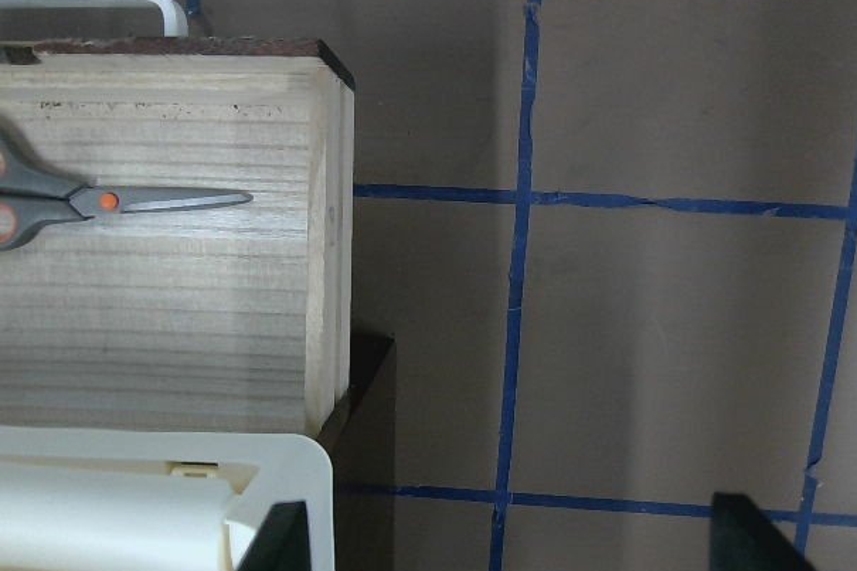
how much further does the gripper need to advance to be level with the handle at column 23, row 214
Use a full sentence.
Answer:
In the gripper's forward direction, the gap from the tips to the handle at column 23, row 214 measures 0.229 metres.
Measure the sideways offset of the handle at column 23, row 214 from the jaws. Use a full sentence.
Answer:
The left-right offset of the handle at column 23, row 214 with respect to the end effector is 0.264 metres to the left.
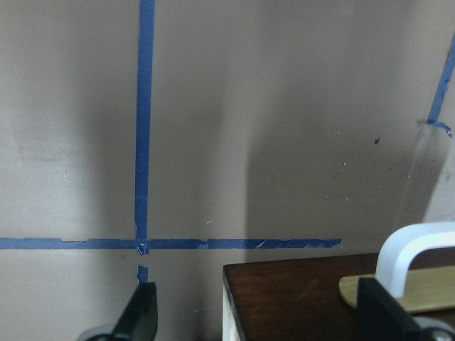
Measure the sideways offset of the handle at column 411, row 239 from the jaws. Use a full sentence.
Answer:
The left-right offset of the handle at column 411, row 239 with respect to the end effector is 0.076 metres to the right.
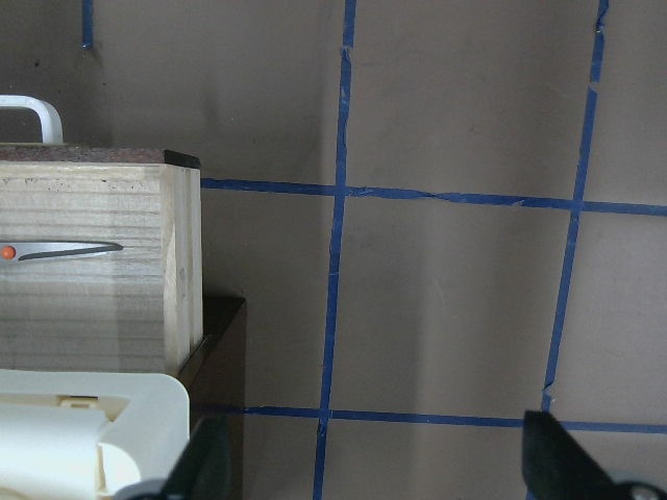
Measure the sideways offset of the handle at column 49, row 119 from the jaws. Use a full sentence.
Answer:
The left-right offset of the handle at column 49, row 119 with respect to the end effector is 0.225 metres to the left.
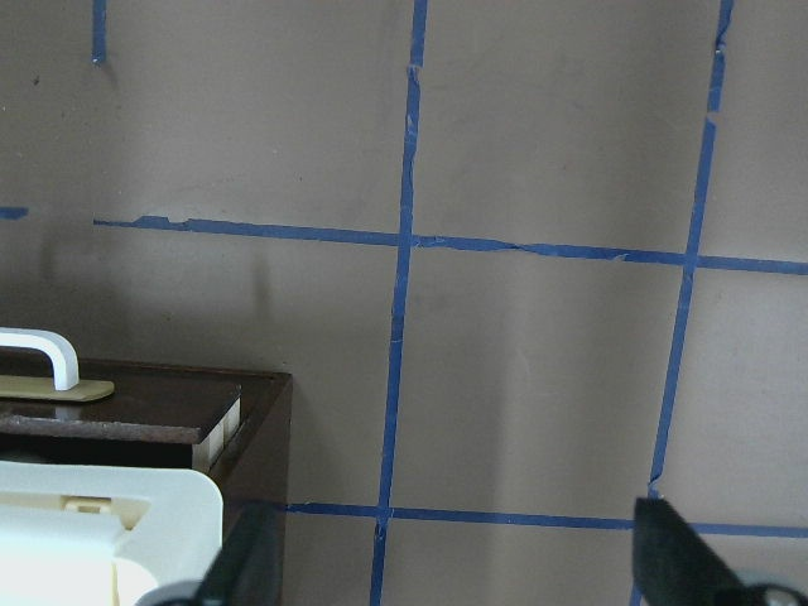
Measure the sideways offset of the handle at column 52, row 344 from the jaws. Use a full sentence.
Answer:
The left-right offset of the handle at column 52, row 344 with respect to the end effector is 0.231 metres to the left.
